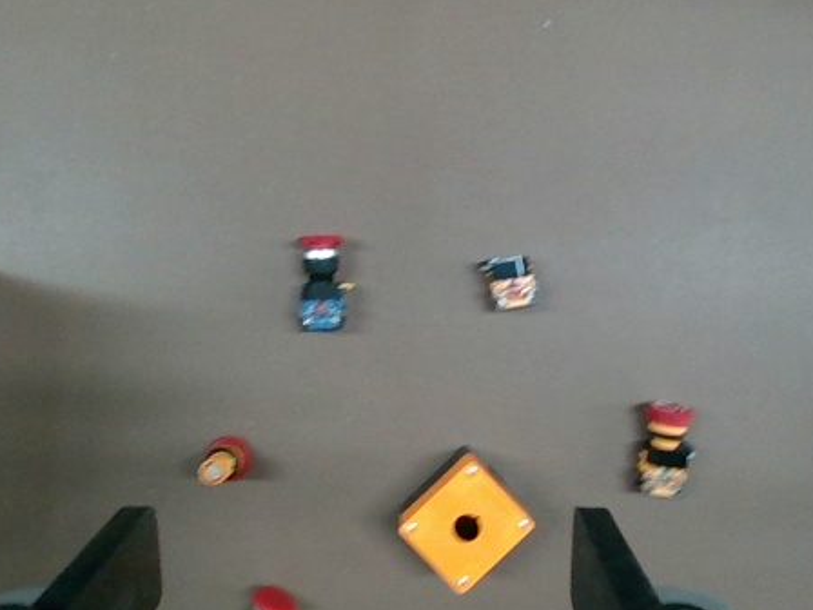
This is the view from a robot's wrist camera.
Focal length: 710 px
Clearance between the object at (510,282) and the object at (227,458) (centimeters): 23.9 cm
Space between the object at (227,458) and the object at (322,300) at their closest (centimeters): 11.3 cm
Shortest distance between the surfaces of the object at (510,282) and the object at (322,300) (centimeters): 10.5 cm
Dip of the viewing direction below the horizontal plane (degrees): 89°
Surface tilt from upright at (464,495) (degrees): 86°
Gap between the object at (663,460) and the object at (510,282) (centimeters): 13.0 cm
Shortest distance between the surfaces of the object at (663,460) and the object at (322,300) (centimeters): 26.0 cm
